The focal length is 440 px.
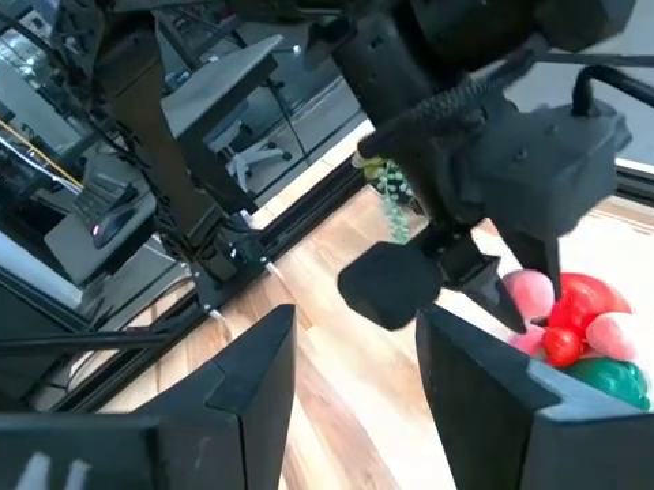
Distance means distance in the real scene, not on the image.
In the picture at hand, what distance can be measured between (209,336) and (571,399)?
2.029 ft

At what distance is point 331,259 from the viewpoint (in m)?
0.605

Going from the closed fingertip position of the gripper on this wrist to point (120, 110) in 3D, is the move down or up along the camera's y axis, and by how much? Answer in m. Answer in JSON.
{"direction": "up", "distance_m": 0.144}

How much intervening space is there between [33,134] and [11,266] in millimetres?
959

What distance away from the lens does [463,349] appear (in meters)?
0.079

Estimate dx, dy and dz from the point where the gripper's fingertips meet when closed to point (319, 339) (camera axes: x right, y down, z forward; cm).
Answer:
(-1.8, 8.9, 39.9)

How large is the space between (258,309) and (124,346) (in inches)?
8.22

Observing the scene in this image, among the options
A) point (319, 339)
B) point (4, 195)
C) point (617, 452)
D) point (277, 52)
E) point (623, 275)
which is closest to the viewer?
point (617, 452)

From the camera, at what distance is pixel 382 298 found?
0.236m

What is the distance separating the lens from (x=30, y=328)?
9.871 feet

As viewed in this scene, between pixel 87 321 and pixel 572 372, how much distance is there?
345.1 cm

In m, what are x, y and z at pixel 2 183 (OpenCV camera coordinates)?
(-2.331, -0.444, 3.129)

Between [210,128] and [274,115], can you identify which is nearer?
[210,128]

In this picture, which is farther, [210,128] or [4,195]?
[4,195]

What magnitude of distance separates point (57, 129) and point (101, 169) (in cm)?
208.2

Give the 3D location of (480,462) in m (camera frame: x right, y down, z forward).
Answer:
(0.025, 0.036, 0.074)

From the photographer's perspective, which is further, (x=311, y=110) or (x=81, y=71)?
(x=311, y=110)

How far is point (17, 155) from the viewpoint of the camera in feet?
10.066

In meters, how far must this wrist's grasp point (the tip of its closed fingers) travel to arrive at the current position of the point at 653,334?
0.216

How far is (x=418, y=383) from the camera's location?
1.315 ft

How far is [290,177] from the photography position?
10.107 ft

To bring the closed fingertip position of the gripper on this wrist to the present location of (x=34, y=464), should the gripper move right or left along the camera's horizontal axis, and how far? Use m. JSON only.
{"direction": "left", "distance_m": 0.033}

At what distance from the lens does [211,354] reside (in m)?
0.605

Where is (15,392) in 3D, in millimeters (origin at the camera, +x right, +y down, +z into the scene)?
(-444, 211, 622)

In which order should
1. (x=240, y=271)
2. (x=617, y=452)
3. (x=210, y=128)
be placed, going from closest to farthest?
(x=617, y=452) → (x=240, y=271) → (x=210, y=128)

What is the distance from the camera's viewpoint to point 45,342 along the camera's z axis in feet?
1.928

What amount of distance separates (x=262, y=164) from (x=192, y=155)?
247.6 cm
